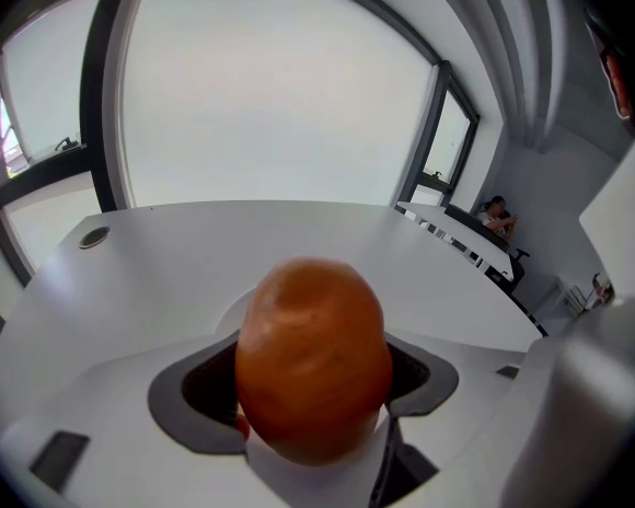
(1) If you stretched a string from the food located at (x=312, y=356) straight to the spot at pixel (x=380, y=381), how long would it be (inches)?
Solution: 1.6
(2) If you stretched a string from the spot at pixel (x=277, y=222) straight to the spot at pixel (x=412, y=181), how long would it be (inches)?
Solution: 47.1
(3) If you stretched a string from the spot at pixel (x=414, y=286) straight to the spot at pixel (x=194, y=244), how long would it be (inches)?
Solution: 13.8
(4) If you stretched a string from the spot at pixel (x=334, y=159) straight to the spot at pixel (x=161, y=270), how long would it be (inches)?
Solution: 33.7
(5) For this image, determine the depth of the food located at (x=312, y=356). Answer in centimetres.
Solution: 6.3
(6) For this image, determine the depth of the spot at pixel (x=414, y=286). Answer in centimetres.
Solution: 25.0
